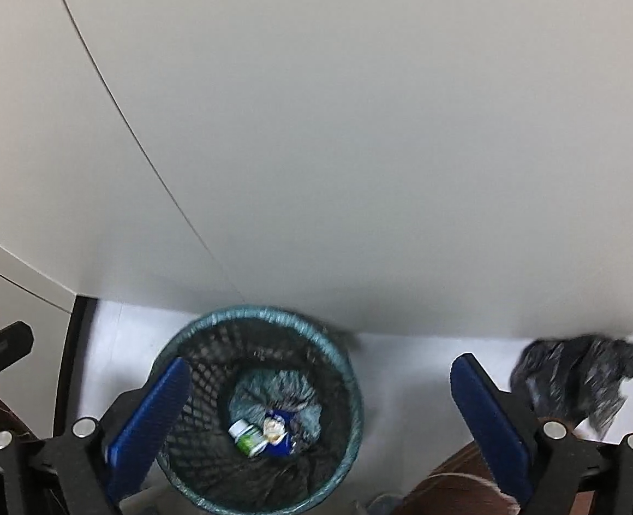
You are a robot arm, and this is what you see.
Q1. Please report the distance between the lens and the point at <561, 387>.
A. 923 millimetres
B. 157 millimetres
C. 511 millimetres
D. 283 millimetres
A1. C. 511 millimetres

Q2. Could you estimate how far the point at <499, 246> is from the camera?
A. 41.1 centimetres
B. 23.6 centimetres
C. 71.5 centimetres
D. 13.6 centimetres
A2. B. 23.6 centimetres

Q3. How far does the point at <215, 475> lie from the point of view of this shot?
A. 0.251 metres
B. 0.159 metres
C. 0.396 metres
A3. C. 0.396 metres

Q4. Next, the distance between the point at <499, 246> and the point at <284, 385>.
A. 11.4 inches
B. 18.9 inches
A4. B. 18.9 inches

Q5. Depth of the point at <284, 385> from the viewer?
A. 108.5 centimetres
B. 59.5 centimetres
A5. B. 59.5 centimetres

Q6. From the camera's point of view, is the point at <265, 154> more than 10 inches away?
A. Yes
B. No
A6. B. No

